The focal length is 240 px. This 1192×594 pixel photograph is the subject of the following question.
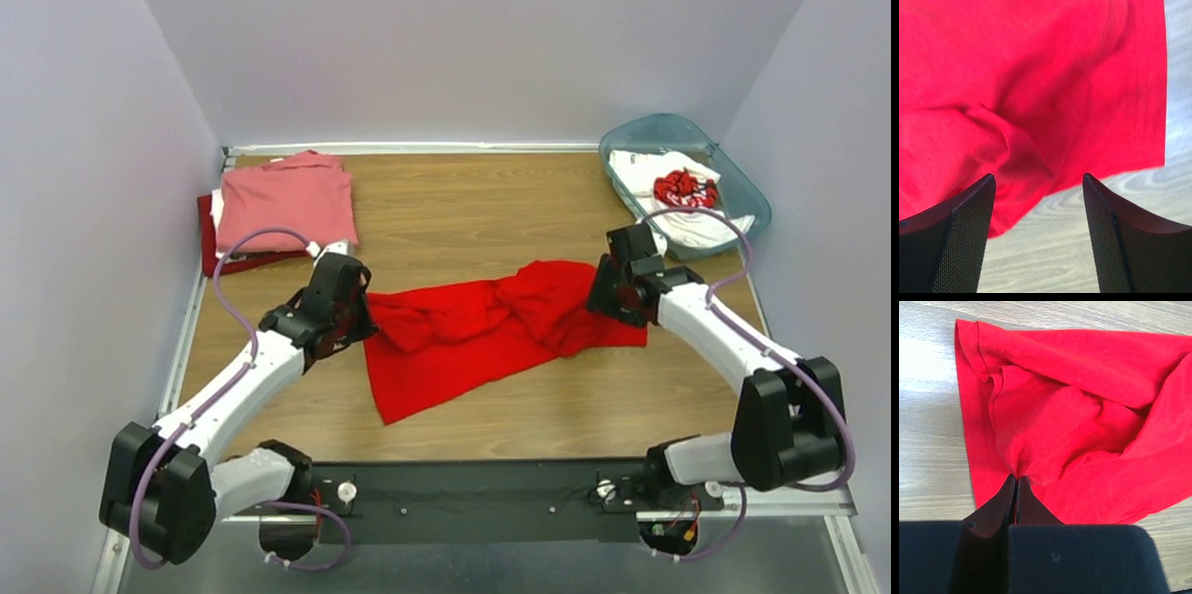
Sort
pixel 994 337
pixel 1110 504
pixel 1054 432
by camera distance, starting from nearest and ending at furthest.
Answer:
pixel 994 337 → pixel 1054 432 → pixel 1110 504

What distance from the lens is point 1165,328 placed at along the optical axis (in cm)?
26.9

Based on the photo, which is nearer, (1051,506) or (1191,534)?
(1051,506)

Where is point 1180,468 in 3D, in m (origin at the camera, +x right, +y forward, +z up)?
(0.170, 0.314, -0.027)

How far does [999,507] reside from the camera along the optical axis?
0.299 feet

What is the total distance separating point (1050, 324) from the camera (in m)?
0.221

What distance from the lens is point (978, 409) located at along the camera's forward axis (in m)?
0.211

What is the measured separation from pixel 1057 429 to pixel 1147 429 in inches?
3.90

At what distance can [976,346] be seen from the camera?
7.44 inches

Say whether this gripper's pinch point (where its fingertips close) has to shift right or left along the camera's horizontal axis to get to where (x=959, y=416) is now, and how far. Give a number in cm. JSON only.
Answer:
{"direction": "left", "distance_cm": 5.9}

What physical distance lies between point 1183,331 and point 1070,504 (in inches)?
9.10

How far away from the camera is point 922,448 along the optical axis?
20.2 cm

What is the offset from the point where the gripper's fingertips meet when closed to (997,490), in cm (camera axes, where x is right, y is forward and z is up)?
(-3.1, 8.7, -2.2)

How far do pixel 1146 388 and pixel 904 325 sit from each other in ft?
0.739

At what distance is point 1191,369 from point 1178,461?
0.111 meters

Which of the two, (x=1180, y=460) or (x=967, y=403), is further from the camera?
(x=1180, y=460)

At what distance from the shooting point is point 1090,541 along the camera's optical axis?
32mm

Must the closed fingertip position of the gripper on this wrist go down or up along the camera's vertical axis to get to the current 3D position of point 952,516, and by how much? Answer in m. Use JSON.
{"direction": "down", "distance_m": 0.046}

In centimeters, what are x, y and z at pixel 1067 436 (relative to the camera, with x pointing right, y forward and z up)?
(2.0, 23.3, 1.1)

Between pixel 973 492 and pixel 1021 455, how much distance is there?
3.89 inches

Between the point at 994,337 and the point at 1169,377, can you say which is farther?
the point at 1169,377

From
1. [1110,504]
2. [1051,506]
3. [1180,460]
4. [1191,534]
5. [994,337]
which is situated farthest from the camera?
[1191,534]

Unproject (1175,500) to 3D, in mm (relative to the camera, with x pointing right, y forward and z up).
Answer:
(170, 324, -70)

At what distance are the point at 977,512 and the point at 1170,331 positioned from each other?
289 mm

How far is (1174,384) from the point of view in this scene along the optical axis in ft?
0.838

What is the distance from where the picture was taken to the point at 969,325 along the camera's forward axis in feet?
0.600

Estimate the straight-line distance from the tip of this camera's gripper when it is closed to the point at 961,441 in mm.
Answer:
92
